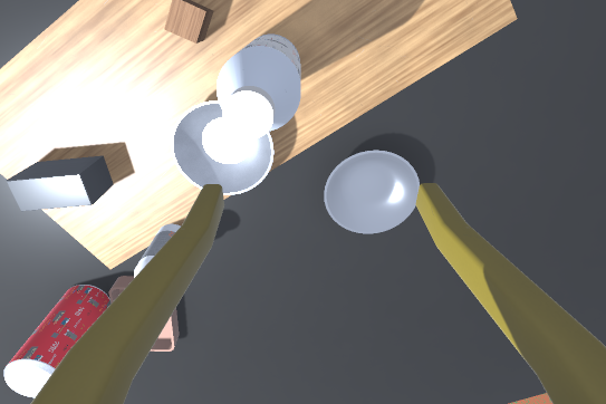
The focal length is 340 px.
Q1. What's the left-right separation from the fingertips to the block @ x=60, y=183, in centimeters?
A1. About 27.2 centimeters to the left, I think.

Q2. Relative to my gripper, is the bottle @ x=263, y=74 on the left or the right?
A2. Left, as far as I can tell.

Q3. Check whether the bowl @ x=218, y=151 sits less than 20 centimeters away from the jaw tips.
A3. no

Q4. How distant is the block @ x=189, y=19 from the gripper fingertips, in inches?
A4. 10.2 inches in a straight line.

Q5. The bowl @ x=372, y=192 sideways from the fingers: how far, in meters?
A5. That's 0.084 meters to the right.

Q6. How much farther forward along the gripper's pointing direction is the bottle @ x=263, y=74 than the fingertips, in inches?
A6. Still 3.9 inches.

